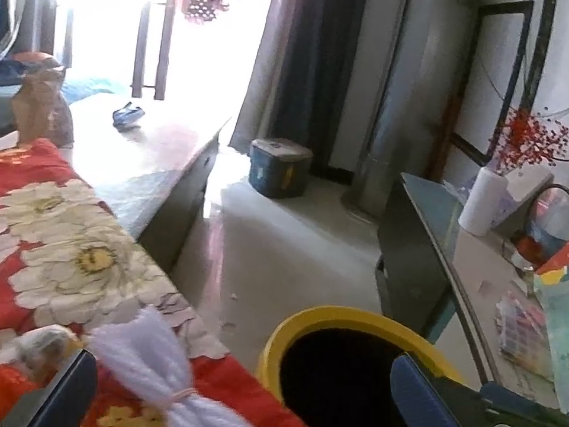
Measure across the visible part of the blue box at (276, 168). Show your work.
Physical size ≈ 31.9 cm
Opposite edges: (250, 167), (309, 170)
Size in pixels = √((309 - 250)² + (170 - 167)²) = 59 px
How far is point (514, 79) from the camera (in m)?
1.06
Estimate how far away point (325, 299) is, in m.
1.30
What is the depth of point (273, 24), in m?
1.68
